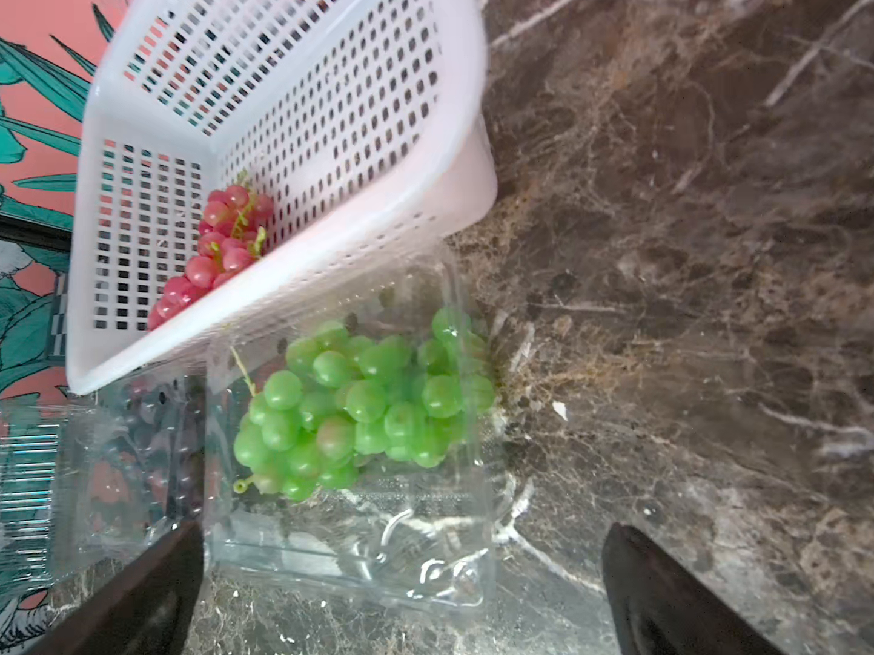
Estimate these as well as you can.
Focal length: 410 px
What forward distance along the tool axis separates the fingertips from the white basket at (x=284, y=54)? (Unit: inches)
Ignoring sideways offset, the white basket at (x=284, y=54) is ahead of the fingertips along the tool axis by 12.2 inches.
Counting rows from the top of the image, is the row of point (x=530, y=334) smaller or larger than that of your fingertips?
The row number is smaller for point (x=530, y=334).
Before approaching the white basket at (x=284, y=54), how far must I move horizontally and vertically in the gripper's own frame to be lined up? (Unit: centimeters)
The alignment correction needed for the white basket at (x=284, y=54) in gripper coordinates is 9.2 centimeters to the left and 11.5 centimeters up.
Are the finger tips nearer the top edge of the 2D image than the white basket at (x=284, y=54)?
No.
